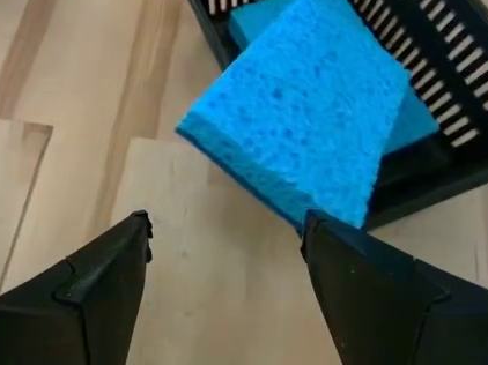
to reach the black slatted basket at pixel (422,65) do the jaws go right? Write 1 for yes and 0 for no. 1
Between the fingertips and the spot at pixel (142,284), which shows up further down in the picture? the spot at pixel (142,284)
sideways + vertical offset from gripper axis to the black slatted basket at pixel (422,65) 10.5cm to the right, then 3.7cm up
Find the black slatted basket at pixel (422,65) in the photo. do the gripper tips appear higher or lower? lower
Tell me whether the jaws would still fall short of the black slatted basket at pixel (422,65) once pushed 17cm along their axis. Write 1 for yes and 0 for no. 0
